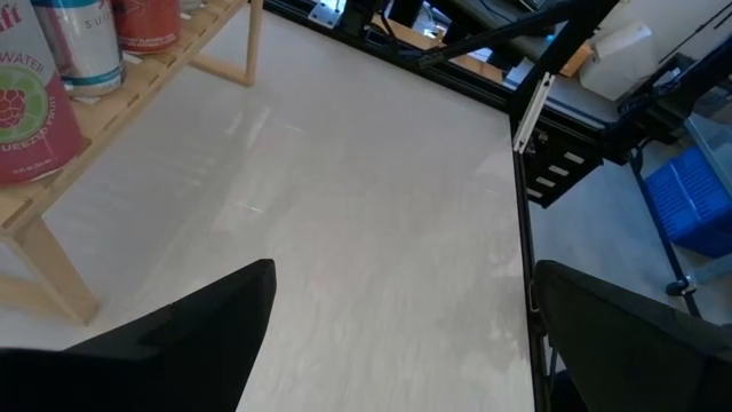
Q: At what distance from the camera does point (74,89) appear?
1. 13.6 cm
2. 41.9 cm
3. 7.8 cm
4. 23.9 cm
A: 4
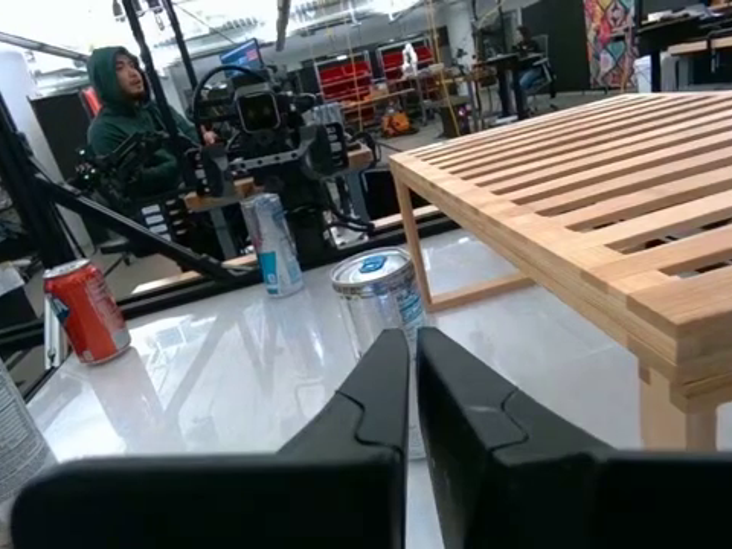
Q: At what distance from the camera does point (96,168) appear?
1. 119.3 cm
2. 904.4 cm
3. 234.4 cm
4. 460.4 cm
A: 3
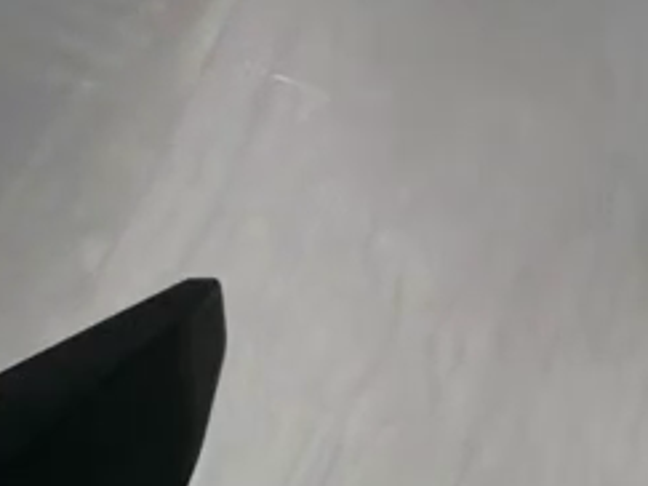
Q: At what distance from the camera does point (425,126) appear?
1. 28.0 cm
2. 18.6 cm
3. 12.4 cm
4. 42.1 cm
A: 4
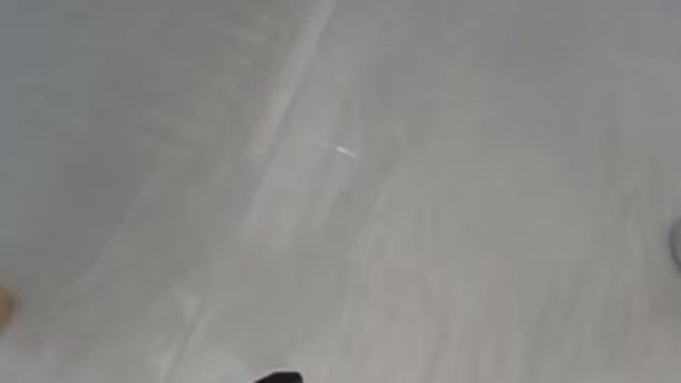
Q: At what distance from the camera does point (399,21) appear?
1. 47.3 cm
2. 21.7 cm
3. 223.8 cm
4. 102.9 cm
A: 1
